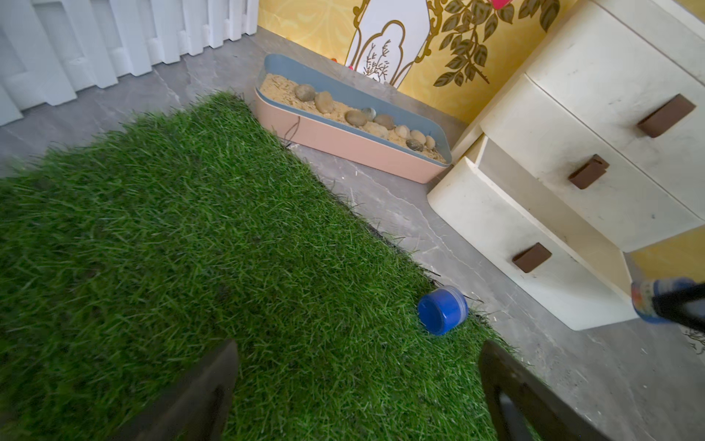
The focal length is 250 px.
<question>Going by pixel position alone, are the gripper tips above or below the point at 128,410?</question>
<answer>above</answer>
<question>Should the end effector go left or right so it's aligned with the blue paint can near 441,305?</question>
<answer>right</answer>
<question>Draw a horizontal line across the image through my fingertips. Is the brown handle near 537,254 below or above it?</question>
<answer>above</answer>
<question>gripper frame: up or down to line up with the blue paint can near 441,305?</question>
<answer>down</answer>
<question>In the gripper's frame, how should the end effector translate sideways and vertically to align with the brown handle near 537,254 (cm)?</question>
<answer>21.7 cm to the right / 8.4 cm down</answer>
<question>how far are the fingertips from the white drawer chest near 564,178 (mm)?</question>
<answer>about 373 mm</answer>
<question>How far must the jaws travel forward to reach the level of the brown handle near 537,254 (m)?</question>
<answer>about 0.178 m</answer>
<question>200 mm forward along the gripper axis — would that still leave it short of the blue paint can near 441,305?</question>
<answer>no</answer>
